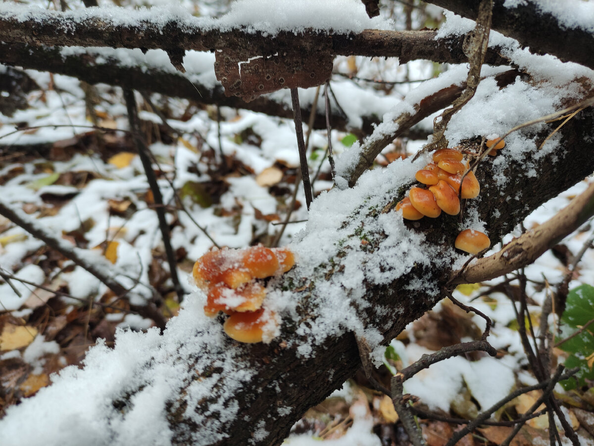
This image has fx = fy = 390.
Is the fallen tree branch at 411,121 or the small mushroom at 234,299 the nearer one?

small mushroom

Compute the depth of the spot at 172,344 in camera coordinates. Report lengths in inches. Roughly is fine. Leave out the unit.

7

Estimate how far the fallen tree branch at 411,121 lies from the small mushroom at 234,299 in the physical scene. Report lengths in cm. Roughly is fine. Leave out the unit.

15

